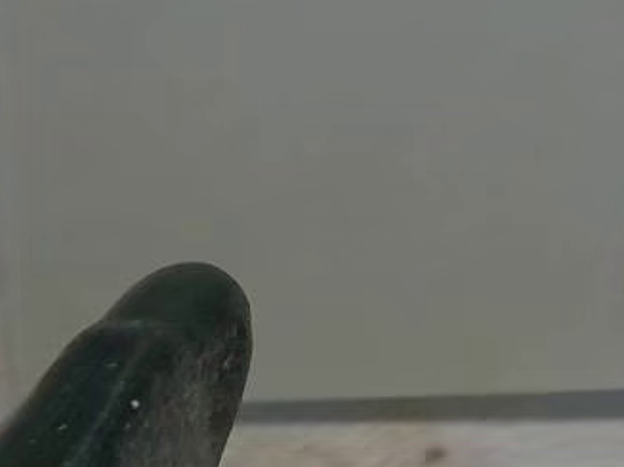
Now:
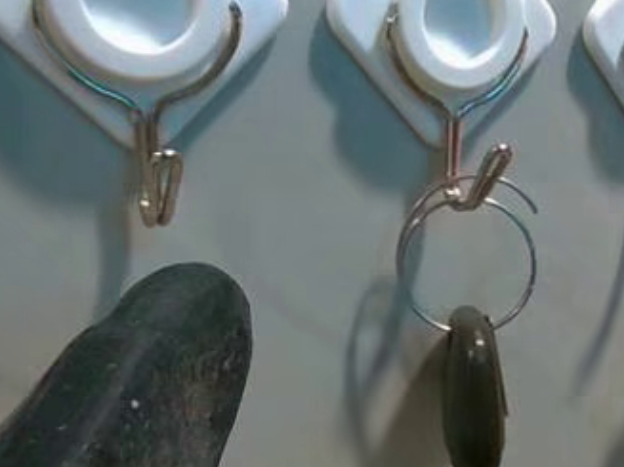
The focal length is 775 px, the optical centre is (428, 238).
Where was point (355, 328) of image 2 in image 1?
out of view
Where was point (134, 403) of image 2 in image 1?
on the gripper
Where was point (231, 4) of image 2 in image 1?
out of view
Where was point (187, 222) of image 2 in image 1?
out of view
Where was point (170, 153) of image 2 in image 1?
out of view
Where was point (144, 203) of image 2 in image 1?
out of view
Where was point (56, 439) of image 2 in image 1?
on the gripper
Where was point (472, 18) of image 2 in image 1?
out of view
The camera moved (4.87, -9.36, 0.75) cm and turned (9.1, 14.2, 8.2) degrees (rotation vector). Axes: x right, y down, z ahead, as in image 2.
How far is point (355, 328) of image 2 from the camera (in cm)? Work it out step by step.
Match in image 1: out of view, so can't triangulate
Depth by eye: about 16.5 cm
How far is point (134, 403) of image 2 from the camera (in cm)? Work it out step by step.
Match in image 1: it moves with the camera, so can't triangulate
Depth by eye: about 6.7 cm
